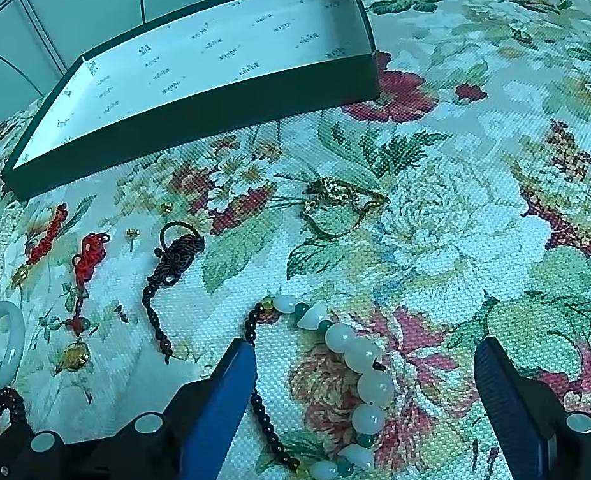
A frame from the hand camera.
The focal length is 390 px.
Q: Range to the spot at pixel (71, 273)?
A: 23.1 cm
Q: Using depth, how far is the spot at pixel (90, 356) from the spot at pixel (71, 273)?
A: 6.8 cm
Q: depth from camera for the spot at pixel (90, 356)
A: 19.0 cm
Q: What's the z-distance of the spot at pixel (181, 396) from the camera?
A: 9.0 cm
Q: From the camera's point of view, is the spot at pixel (264, 251) or the spot at pixel (502, 27) farther away?
A: the spot at pixel (502, 27)
Q: What's the camera's distance to the spot at pixel (458, 332)?
A: 14.6 cm
